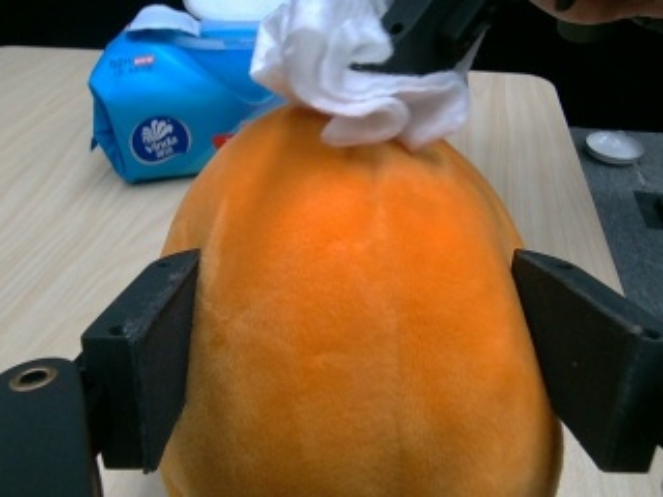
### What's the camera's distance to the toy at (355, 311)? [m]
0.068 m

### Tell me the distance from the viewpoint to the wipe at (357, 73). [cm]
8.7 cm

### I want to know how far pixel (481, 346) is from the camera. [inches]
2.8 in

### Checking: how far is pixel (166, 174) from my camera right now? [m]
0.285 m

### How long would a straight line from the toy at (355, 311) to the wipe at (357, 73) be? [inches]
1.8 in

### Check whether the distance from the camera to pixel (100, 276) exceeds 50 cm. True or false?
false

